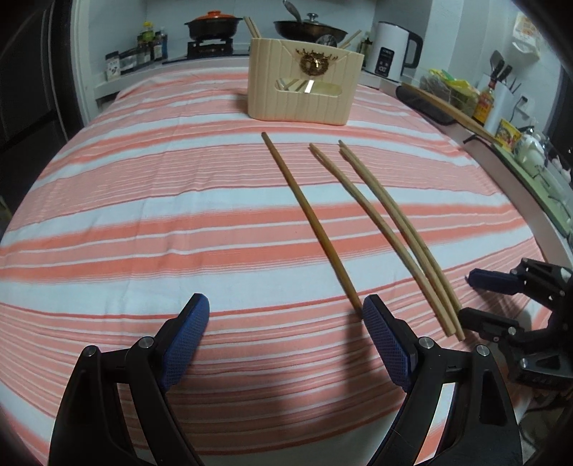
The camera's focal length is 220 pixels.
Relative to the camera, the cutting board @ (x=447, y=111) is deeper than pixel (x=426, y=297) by 23.8 cm.
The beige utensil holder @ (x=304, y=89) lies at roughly 25.7 cm from the camera.
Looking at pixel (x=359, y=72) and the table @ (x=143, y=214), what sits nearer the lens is the table @ (x=143, y=214).
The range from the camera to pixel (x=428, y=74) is 60.6 cm.
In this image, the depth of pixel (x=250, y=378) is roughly 9.5 cm.
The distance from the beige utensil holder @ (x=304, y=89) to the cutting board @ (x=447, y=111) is 41.0 cm.
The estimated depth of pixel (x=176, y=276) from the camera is 12.7 cm.
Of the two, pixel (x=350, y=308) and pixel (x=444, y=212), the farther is pixel (x=444, y=212).
